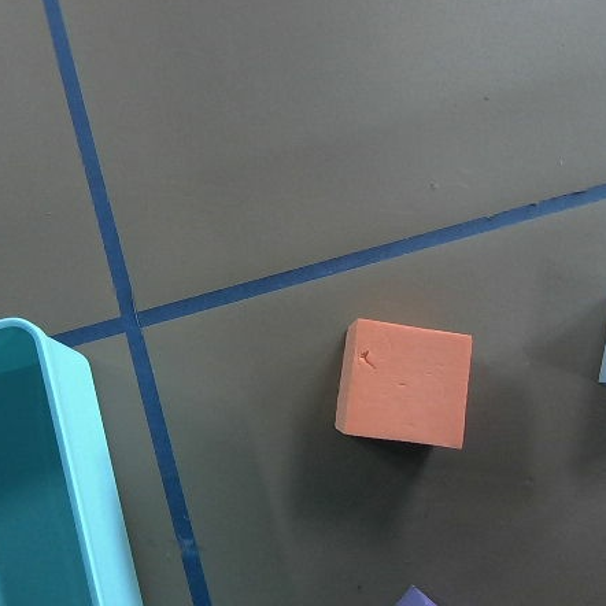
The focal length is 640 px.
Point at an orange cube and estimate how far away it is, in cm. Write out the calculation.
Location: (403, 373)
Edge pixels: (398, 439), (412, 326)
Size in the image = sqrt((412 - 398)^2 + (439 - 326)^2) = 114 px
Real size ≈ 5.9 cm
Depth = focal length * real size / size in the image = 640 * 5.9 / 114 = 33.1 cm
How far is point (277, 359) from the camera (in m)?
0.391
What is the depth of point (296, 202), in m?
0.408
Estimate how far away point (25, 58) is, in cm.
41.1
